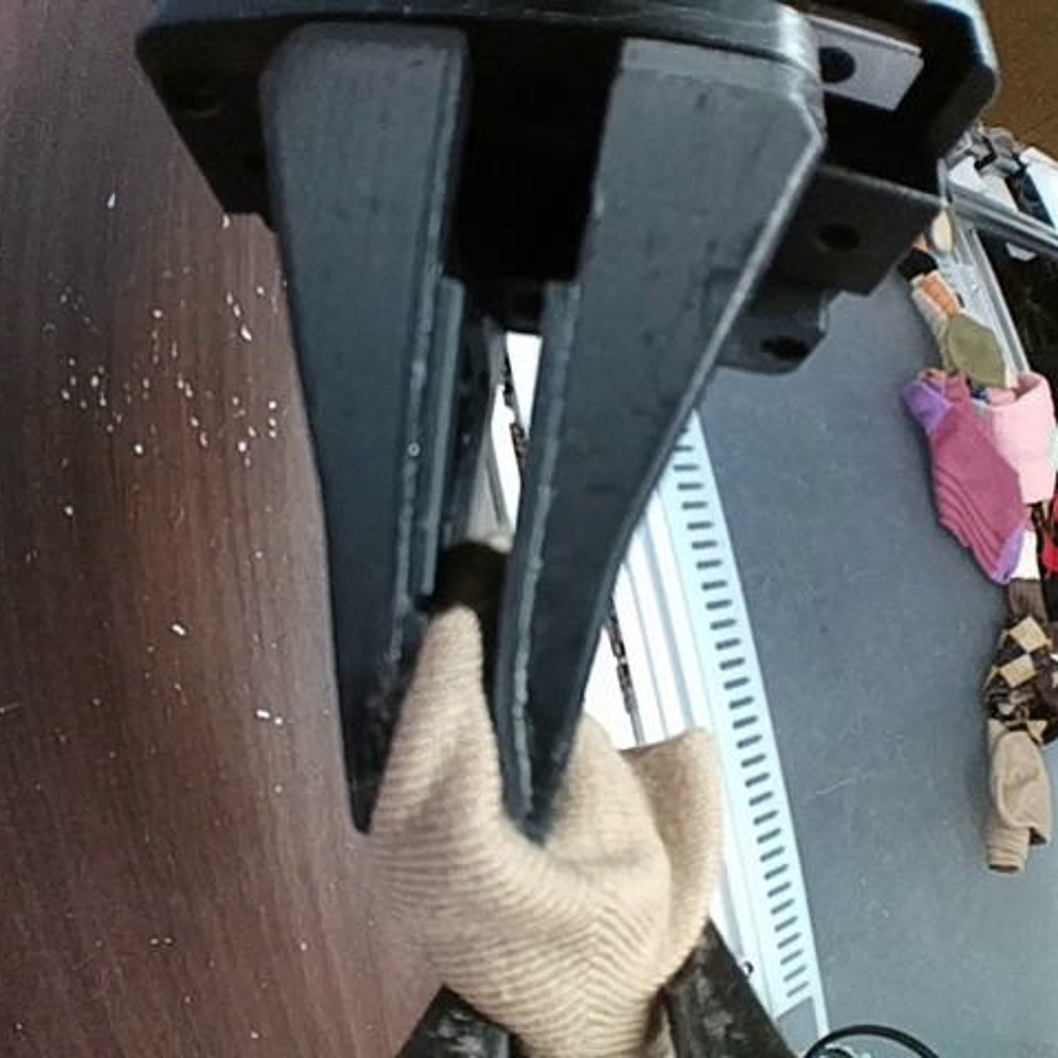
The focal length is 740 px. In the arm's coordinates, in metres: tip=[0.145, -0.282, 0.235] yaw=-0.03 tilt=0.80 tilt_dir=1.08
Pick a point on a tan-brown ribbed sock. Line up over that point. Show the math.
Tan-brown ribbed sock: pixel (560, 935)
Spot straight below the gripper: (368, 806)
Gap right in the picture ~ -0.015 m (measured parallel to the ground, though from here the point appears right of the landing spot)
Gap up in the picture ~ 0.007 m (measured parallel to the ground, though from here the point appears below the landing spot)
Picture right, in the arm's axes = (cos(yaw), sin(yaw)) = (cos(-0.03), sin(-0.03)) = (1.000, -0.030)
Picture up, in the arm's axes = (-sin(yaw), cos(yaw)) = (0.030, 1.000)
Move = gap right * picture right + gap up * picture up = -0.015 * (1.000, -0.030) + 0.007 * (0.030, 1.000) = (-0.015, 0.007) m
New position = tip + move = (0.145, -0.282) + (-0.015, 0.007) = (0.130, -0.275) m
Length of the move = sqrt((-0.015)**2 + 0.007**2) = 0.017 m
Lined up before the move (within 0.02 m)? 0.017 < 0.02, so yes
